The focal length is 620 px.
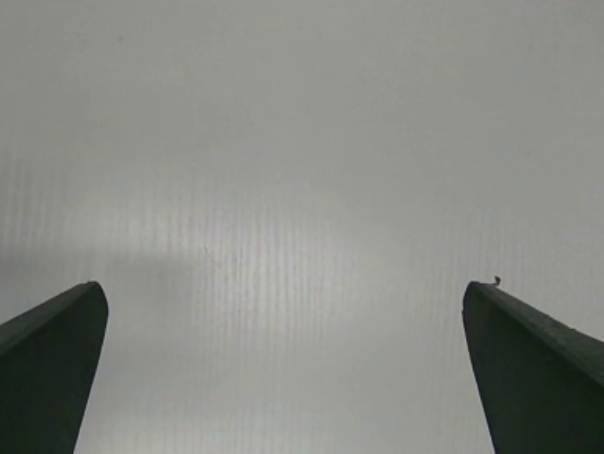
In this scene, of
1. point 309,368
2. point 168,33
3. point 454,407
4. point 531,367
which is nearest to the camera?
point 531,367

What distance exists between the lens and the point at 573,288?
0.371m

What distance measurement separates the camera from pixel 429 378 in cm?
33.1

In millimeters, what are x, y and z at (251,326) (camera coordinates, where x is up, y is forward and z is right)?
(-48, 295, -25)

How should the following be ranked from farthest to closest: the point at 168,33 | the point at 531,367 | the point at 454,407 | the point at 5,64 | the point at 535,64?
the point at 535,64, the point at 454,407, the point at 168,33, the point at 5,64, the point at 531,367

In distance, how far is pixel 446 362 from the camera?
0.336m

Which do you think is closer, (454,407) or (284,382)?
(284,382)

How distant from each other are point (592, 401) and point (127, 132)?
23.3 centimetres

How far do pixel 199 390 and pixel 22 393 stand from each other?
187mm

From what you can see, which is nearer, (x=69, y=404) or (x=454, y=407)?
(x=69, y=404)

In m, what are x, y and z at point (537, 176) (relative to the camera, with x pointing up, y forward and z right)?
(0.030, 0.363, 0.138)

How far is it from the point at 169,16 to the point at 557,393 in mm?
246

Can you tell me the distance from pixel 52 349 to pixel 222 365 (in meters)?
0.178

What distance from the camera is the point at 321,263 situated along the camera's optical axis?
31.0 cm

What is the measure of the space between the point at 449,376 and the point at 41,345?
265mm

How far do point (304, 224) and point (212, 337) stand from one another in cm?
7.1

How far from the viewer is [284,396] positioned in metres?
0.300

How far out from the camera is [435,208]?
336 millimetres

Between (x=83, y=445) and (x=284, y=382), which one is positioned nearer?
(x=83, y=445)

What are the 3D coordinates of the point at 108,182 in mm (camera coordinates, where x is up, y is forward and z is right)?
(20, 272, -86)

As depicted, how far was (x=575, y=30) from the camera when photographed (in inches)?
14.84

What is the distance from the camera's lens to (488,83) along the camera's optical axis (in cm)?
35.2

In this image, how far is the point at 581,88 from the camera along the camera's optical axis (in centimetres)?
37.7
